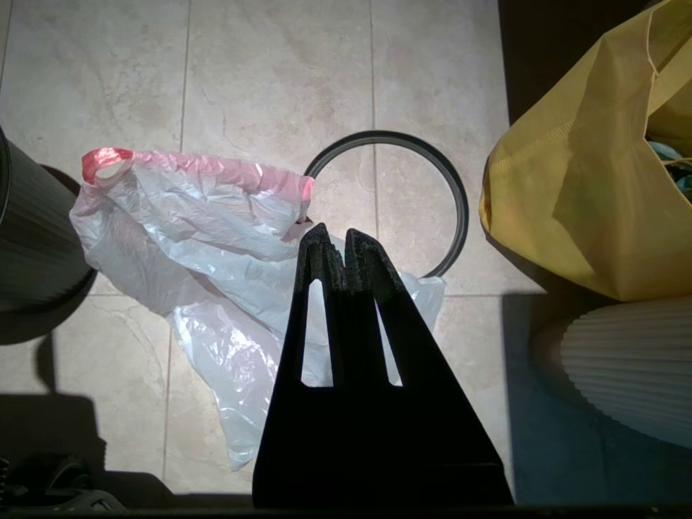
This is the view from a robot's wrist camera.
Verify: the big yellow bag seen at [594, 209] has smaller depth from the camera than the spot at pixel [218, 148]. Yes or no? yes
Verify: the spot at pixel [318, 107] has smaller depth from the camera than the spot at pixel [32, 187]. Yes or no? no
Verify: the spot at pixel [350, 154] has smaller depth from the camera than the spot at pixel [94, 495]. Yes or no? no
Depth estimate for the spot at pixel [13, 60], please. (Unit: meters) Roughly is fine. 0.71 m
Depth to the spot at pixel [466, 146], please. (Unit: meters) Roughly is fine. 0.77 m
